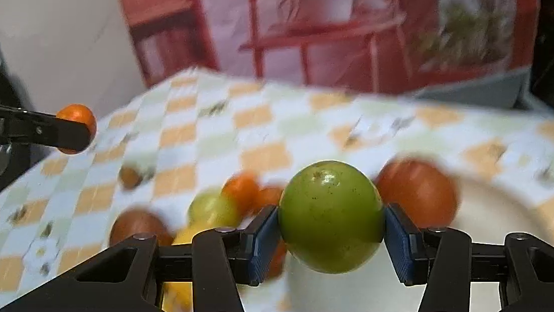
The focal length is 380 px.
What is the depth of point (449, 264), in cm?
7.7
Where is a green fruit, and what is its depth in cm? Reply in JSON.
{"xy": [330, 207], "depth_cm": 12.0}
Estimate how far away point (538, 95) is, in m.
1.291
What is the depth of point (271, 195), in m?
0.319
